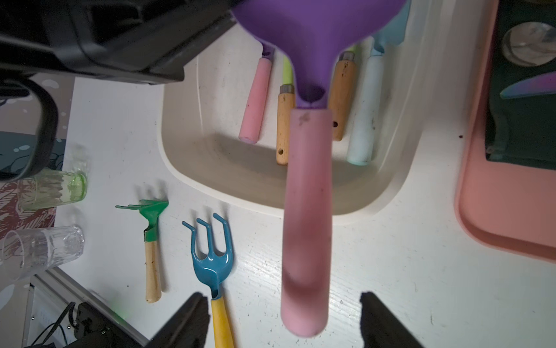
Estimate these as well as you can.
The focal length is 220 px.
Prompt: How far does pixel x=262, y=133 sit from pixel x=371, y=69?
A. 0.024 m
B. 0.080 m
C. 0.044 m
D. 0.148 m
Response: D

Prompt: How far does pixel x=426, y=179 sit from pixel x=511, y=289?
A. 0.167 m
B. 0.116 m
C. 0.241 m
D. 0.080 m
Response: B

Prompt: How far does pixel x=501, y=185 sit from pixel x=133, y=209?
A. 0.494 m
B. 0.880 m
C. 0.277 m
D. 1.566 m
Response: A

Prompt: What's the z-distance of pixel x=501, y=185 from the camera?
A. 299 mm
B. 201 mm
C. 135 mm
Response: B

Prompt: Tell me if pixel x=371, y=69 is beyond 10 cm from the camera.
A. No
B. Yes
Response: B

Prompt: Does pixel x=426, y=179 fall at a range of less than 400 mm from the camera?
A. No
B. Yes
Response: B

